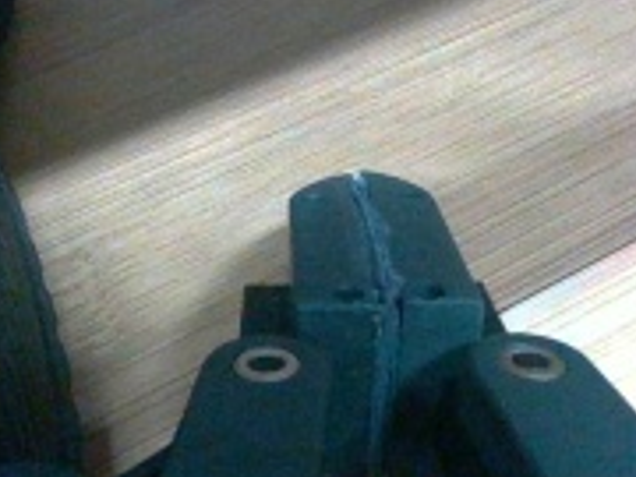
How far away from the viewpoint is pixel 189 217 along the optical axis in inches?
4.77

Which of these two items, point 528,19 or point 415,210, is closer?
point 415,210

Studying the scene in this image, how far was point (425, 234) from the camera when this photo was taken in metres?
0.085

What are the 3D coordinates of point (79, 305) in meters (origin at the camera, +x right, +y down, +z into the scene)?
(-0.036, 0.010, 0.114)

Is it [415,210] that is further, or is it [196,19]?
[196,19]

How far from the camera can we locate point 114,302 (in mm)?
114

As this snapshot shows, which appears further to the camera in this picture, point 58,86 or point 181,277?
point 58,86

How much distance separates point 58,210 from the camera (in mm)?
123

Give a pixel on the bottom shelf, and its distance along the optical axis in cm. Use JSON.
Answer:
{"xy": [521, 22], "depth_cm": 13.9}

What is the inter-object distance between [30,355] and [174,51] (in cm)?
6.7

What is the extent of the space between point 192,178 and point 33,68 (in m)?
0.042

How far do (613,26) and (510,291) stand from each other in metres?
0.058

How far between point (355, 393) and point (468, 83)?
7.3 centimetres

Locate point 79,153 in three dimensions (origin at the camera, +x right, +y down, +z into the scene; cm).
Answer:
(-4.1, -1.5, 12.9)

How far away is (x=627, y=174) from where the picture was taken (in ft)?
0.398

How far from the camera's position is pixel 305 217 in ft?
0.293

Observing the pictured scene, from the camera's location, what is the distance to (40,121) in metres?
0.133

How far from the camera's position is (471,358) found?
73mm
